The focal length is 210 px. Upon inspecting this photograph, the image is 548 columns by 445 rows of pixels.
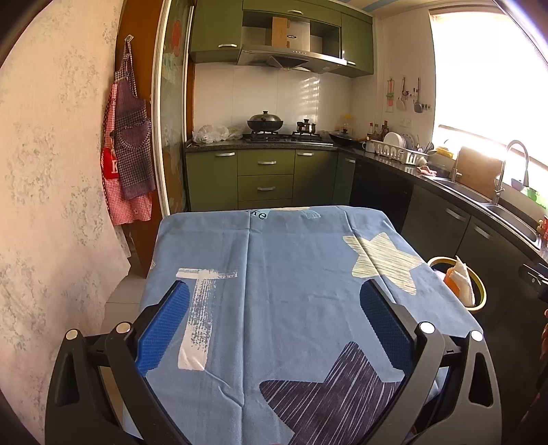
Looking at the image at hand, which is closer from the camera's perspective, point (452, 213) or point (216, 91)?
point (452, 213)

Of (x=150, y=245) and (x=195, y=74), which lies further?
(x=195, y=74)

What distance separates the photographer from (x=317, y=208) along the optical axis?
23.41 inches

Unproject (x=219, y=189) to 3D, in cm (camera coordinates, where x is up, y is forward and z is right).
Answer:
(28.8, 162.7, -41.8)

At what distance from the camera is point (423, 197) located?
0.88 meters

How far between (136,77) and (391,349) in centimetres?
125.7

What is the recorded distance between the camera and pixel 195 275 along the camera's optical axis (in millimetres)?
363

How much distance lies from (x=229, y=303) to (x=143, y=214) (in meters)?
0.94

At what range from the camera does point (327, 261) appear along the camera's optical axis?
0.41 metres

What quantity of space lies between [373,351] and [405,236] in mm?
1044

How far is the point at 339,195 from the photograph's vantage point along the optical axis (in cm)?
175.0

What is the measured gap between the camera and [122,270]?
0.93 metres

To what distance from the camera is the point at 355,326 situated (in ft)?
0.89

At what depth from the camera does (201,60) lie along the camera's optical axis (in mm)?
1422

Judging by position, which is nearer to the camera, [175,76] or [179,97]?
[175,76]

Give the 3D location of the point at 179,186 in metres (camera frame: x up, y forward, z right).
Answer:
(0.279, 1.368, -0.650)

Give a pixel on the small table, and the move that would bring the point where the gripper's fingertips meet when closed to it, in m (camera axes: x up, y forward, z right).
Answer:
(274, 274), offset (-0.054, 0.247, 0.005)

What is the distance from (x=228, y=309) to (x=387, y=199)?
121.6 cm
